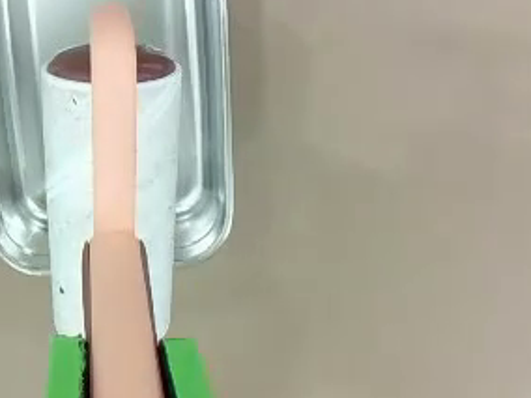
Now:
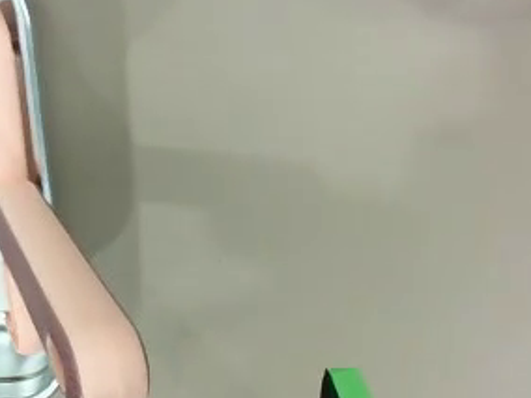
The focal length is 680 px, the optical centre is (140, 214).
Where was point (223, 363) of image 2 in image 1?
[324, 245]
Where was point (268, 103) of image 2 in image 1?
[358, 34]
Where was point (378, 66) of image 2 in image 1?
[432, 8]
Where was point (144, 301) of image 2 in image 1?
[266, 192]
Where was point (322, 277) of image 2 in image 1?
[397, 169]
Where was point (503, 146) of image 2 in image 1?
[520, 68]
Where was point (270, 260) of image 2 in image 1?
[360, 156]
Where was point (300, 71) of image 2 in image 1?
[379, 11]
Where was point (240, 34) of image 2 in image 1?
out of view
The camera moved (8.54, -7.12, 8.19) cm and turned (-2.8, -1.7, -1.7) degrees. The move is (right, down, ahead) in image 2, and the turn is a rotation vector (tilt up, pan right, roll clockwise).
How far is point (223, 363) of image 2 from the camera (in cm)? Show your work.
Match in image 1: (324, 245)
Lens distortion: small
With the camera's turn undone = (324, 245) rotated by (2.8, 1.7, 1.7) degrees = (345, 218)
Parallax in y = 218 - 363 = -145 px
Pixels from centre = 218 - 214 = 4 px
Depth = (focal length × move down - pixels from centre × move ahead) / parallax = (680 × (-7.12) - 4 × 8.19) / (-145) = (-4841.6 - 32.76) / (-145) = -4874.36 / (-145) = 33.6 cm
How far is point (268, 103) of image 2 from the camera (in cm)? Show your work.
Match in image 1: (358, 34)
Lens distortion: too large to triangulate
Depth by eye ≈ 27.4 cm
